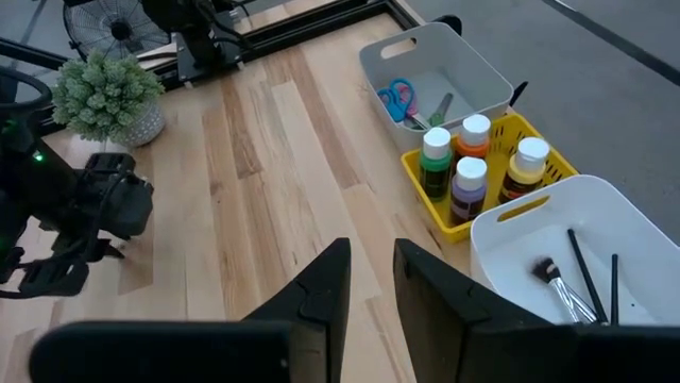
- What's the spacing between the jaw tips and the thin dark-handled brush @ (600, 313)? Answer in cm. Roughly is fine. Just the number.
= 32
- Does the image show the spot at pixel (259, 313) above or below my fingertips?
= below
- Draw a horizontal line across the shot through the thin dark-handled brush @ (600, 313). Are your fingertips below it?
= no
